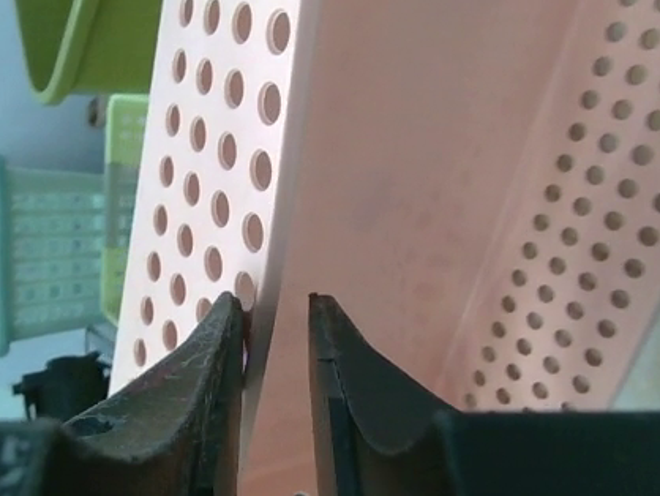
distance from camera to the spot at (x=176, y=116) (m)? Somewhere near 0.177 m.
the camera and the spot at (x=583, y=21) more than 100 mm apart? yes
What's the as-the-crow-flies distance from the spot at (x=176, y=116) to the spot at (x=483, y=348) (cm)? Roughly 20.9 cm.
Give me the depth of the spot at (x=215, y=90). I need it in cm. Looks like 15.6 cm.
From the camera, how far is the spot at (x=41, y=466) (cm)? It's roughly 3.5 cm from the lens.
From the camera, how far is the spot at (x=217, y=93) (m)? That's 0.156 m.
